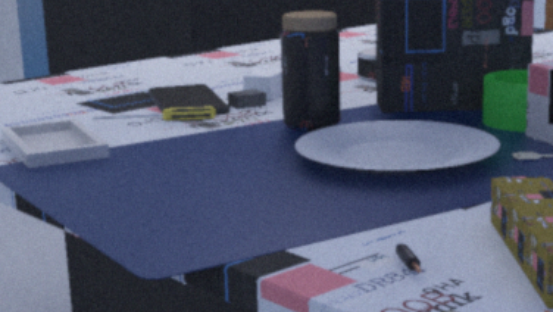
Question: Say the depth of the jar at (x=311, y=71). Use millimetres.
Answer: 1159 mm

Question: What depth would a depth sensor at the camera report for the tray at (x=55, y=140)? Use millimetres.
Answer: 1164 mm

Question: camera to the screwdriver at (x=174, y=114) distance pls
Use millimetres.
Answer: 1245 mm

